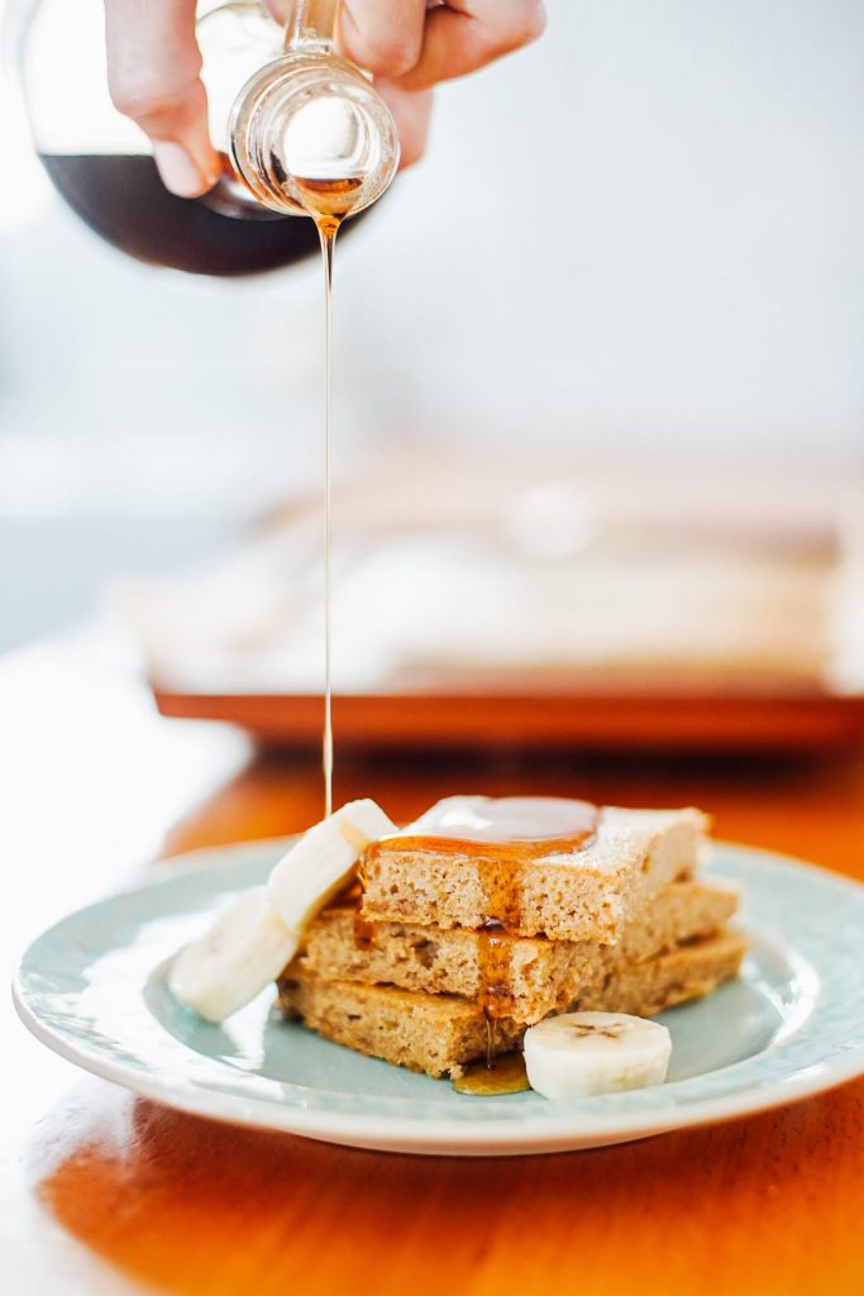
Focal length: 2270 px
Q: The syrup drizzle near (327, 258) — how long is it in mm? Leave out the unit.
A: 129
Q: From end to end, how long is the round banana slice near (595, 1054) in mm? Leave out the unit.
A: 30
